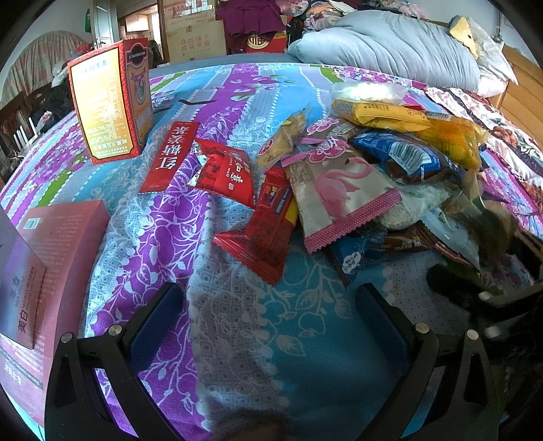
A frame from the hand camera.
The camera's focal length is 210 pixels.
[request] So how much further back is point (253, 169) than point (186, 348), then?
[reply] 7.9 cm
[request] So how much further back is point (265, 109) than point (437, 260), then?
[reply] 13.6 cm
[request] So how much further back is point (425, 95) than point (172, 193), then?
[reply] 33.8 cm
